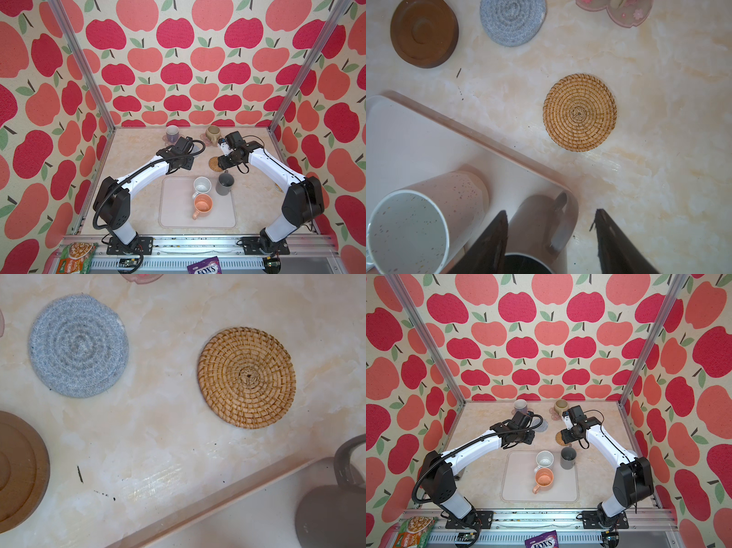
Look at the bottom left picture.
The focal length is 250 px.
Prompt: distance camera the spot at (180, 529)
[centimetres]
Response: 22.6

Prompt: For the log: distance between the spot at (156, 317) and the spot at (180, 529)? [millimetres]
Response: 211

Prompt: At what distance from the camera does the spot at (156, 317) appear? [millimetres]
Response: 293

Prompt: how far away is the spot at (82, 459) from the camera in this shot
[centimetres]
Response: 22.9

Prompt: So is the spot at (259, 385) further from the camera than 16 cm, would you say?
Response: Yes.

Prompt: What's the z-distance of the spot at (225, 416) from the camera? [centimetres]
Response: 27.8

